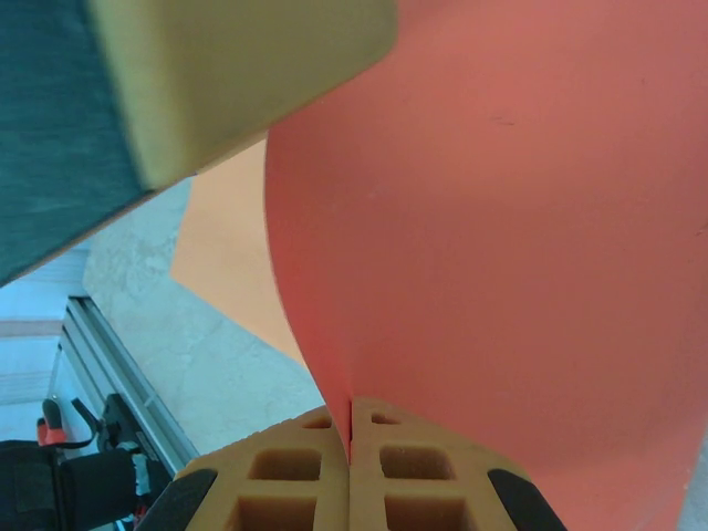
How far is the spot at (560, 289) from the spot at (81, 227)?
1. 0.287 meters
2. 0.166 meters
2. 0.166 meters
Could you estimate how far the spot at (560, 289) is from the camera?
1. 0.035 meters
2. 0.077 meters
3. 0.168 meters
3. 0.168 meters
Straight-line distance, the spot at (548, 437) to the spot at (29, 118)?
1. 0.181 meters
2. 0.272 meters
1. 0.181 meters
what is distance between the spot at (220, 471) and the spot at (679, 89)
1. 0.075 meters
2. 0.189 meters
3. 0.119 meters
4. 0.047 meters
2. 0.189 meters
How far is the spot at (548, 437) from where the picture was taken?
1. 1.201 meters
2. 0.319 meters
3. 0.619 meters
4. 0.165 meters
4. 0.165 meters
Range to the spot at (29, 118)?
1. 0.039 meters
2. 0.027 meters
1. 0.039 meters
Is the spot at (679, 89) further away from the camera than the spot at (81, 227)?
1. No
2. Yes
2. Yes
